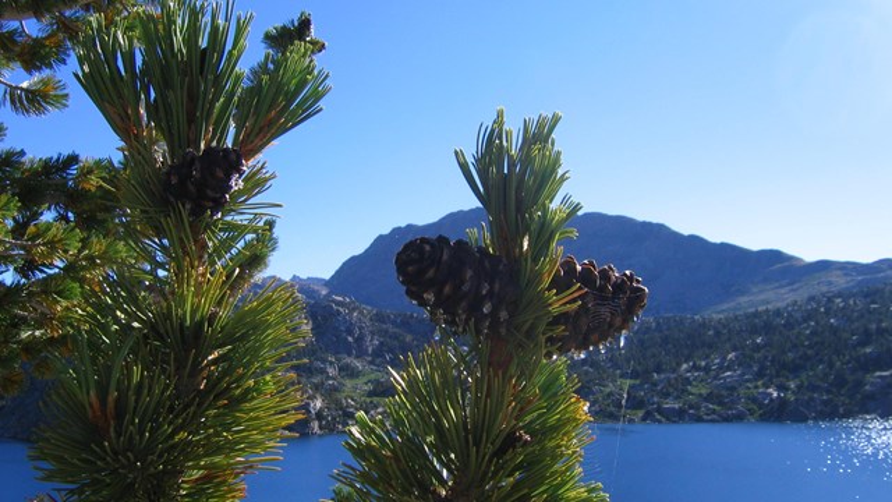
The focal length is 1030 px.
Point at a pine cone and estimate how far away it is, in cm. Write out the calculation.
Location: (457, 283)
Edge pixels: (400, 251), (508, 313)
Span in pixels = √((508 − 400)² + (313 − 251)²) = 125 px
Physical span ≈ 7.5 cm
Distance from the camera = focal length × physical span / span in pixels = 1030 × 7.5 / 125 = 61.8 cm
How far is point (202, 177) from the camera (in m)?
0.62
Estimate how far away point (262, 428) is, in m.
0.65
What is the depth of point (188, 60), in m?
0.64
